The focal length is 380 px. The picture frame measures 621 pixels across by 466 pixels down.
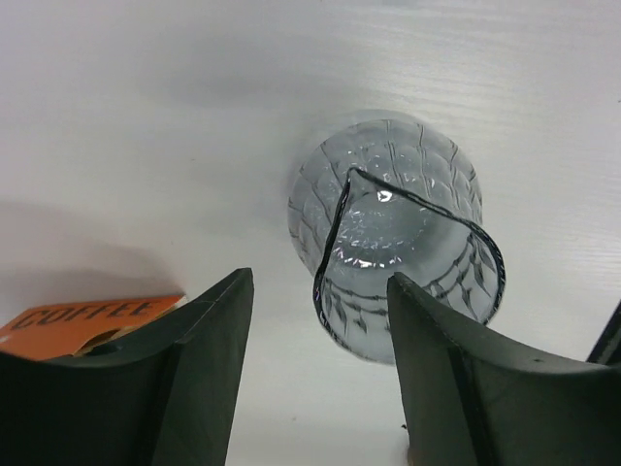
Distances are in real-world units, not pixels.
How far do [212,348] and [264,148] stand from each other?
5.73 inches

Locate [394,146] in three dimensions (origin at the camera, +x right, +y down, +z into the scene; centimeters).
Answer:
(4.5, -5.0, 21.5)

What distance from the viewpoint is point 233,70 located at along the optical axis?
20.1cm

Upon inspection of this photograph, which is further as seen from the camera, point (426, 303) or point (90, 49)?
point (90, 49)

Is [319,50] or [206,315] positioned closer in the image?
[206,315]

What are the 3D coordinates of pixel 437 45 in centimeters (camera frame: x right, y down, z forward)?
(6.3, -9.7, 19.4)

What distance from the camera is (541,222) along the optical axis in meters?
0.238

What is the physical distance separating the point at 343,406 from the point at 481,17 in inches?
11.48

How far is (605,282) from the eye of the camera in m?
0.258

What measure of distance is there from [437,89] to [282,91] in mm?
84

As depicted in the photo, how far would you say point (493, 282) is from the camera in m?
0.155

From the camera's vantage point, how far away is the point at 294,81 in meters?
0.203

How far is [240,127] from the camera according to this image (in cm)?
21.5

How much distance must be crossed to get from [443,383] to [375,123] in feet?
0.529

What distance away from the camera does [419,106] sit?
20.8 cm

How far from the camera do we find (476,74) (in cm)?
20.0

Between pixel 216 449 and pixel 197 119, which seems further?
pixel 197 119

